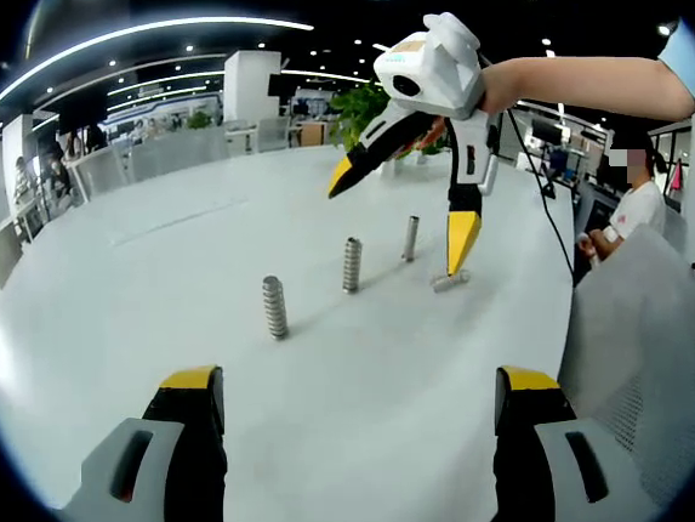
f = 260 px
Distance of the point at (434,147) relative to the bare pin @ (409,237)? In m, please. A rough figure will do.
Close to 0.51 metres.
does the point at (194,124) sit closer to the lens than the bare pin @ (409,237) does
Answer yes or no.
No.
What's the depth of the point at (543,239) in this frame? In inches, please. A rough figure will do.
The point at (543,239) sits about 16 inches away.
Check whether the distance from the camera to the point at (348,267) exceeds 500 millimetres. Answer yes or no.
No.
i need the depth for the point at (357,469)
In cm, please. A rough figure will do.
Somewhere near 12 centimetres.
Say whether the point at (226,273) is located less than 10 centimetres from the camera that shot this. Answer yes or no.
No.
